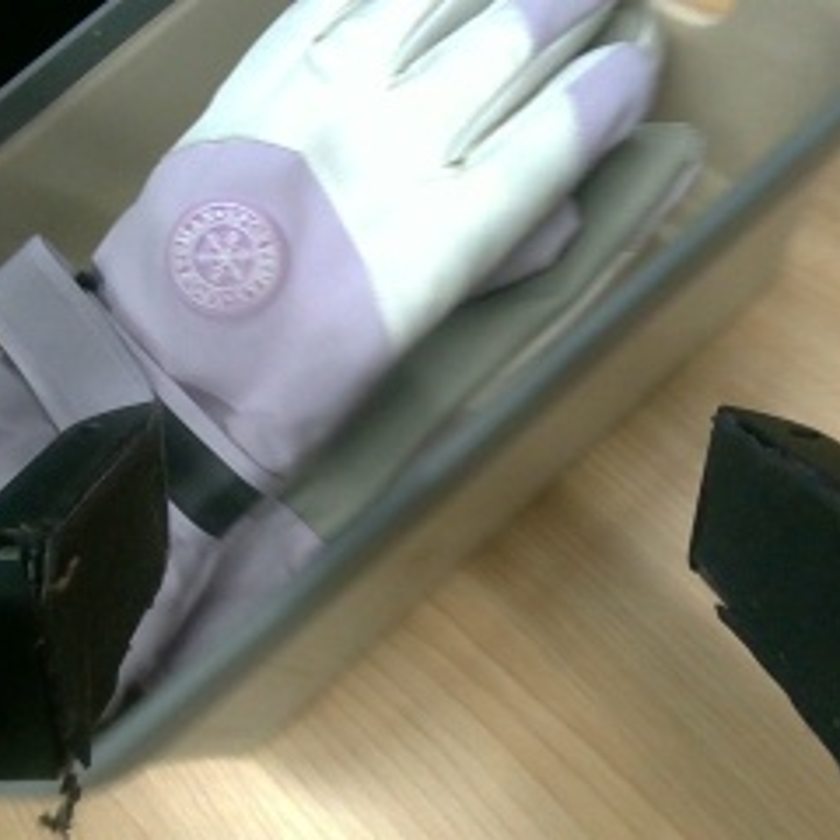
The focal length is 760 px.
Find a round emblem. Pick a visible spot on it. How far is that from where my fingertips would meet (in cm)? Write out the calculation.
Where the fingertips would meet: at (415, 478), depth ≈ 11.2 cm
Round emblem: at (225, 236), depth ≈ 19.2 cm
Ahead = object depth − fingertip depth = 19.2 − 11.2 = 8.0 cm
Right of the fingertips ≈ -4.1 cm
Down from the fingertips ≈ -5.5 cm
Total distance = √(ahead² + right² + down²) = √(8.0² + (-4.1)² + (-5.5)²) = 10.5 cm
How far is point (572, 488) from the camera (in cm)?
22.3
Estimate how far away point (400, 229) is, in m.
0.186
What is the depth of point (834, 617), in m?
0.075
